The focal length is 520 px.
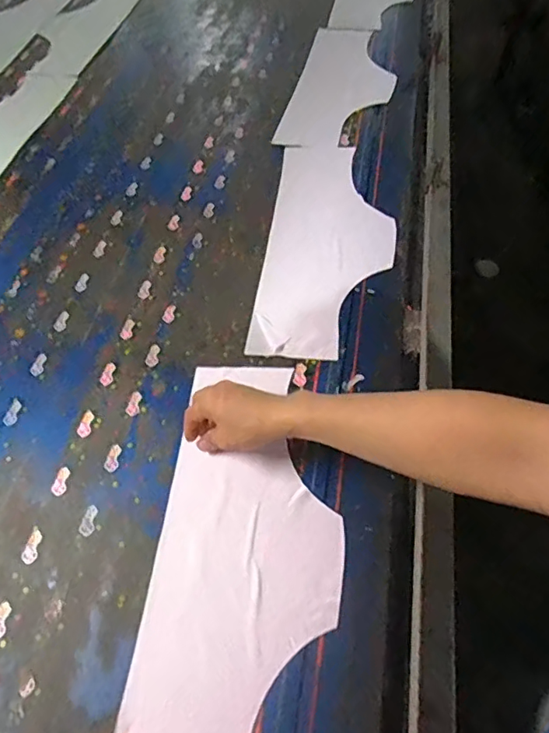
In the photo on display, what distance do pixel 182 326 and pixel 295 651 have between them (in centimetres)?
42.8

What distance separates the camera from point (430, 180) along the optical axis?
33.33 inches

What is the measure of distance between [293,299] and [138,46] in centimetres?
89.1

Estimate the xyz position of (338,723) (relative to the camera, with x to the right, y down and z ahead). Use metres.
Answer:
(0.058, 0.320, 0.465)

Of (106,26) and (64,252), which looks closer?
(64,252)

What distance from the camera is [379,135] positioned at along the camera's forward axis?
3.150ft

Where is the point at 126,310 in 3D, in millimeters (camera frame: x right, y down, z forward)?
(-213, -81, 744)

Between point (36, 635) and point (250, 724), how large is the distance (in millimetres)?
224

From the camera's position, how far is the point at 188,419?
576mm

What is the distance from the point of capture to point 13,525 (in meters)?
0.568

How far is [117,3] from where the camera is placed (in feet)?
4.525

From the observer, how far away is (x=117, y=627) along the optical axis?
0.509 metres

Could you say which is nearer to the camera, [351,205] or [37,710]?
[37,710]

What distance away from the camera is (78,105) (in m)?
1.081

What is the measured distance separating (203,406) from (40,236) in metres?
0.489

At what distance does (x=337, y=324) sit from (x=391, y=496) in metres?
0.250

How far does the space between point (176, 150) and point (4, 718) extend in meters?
0.874

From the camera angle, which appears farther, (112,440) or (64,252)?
(64,252)

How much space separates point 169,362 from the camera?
0.688 meters

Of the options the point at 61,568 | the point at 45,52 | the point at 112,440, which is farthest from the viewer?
the point at 45,52

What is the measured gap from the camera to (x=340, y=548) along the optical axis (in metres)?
0.545

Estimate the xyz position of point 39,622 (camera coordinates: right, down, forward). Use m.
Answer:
(-0.233, 0.253, 0.512)

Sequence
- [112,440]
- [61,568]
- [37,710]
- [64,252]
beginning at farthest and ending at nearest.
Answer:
[64,252]
[112,440]
[61,568]
[37,710]
